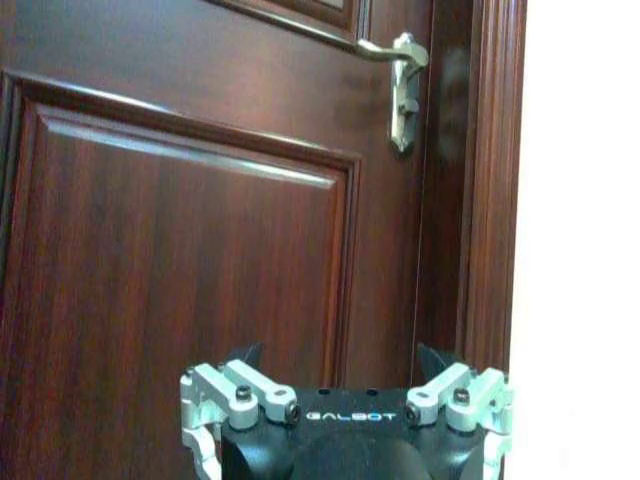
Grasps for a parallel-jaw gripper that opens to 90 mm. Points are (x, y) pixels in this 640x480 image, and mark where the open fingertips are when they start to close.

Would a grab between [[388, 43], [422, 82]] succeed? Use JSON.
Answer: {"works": true}

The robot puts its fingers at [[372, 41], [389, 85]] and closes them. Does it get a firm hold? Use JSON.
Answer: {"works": true}

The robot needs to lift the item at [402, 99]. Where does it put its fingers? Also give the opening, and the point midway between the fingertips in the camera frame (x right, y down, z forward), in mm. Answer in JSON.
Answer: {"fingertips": [[388, 39], [390, 83]], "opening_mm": 53, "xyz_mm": [102, -215, 512]}

